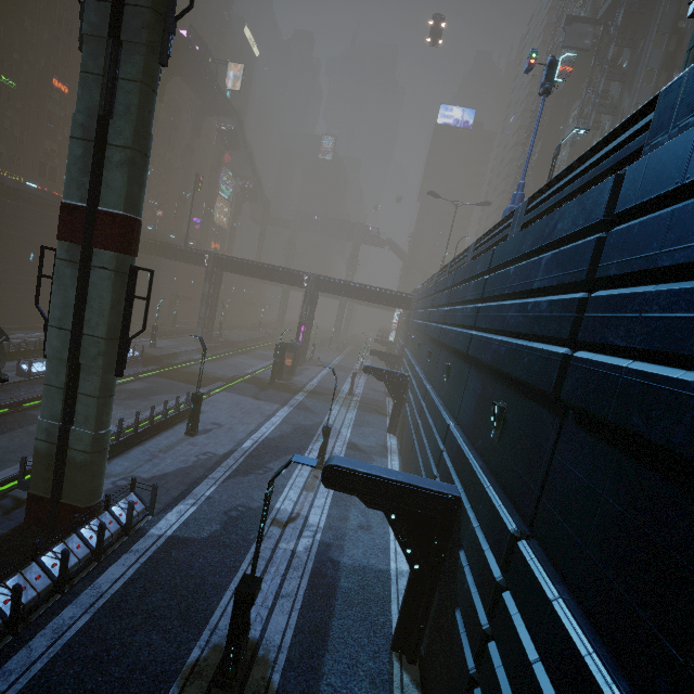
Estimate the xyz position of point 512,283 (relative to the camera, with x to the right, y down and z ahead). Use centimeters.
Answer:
(415, -159, 871)

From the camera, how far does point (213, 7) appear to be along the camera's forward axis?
2773 inches

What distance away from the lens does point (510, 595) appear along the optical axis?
5.70 m

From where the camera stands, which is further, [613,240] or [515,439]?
[515,439]

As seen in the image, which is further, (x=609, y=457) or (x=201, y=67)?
(x=201, y=67)

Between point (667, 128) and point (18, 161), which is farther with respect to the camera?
point (18, 161)

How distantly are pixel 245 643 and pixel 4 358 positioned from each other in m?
28.4

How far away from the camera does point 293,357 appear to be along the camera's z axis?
39.4m

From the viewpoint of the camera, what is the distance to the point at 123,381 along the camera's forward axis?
94.1 feet

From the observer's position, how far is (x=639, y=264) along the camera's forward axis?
433 centimetres

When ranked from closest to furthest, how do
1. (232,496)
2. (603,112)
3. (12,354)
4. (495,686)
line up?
(495,686), (232,496), (12,354), (603,112)

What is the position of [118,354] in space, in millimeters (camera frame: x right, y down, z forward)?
(-6933, 214, 10539)

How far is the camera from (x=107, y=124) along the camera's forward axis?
9.62 meters

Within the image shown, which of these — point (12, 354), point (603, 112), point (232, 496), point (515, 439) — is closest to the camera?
point (515, 439)

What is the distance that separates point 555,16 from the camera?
164 ft

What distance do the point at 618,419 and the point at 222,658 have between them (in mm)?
9341

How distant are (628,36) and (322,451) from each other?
46.1m

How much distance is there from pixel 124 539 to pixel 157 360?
89.5 feet

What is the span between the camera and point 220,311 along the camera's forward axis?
79.3 m

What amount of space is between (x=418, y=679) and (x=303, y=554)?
5030mm

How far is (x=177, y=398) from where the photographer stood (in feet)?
72.0

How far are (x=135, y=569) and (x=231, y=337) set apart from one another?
48.9m

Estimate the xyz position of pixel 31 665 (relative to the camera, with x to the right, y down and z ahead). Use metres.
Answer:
(-6.86, 6.93, 7.55)
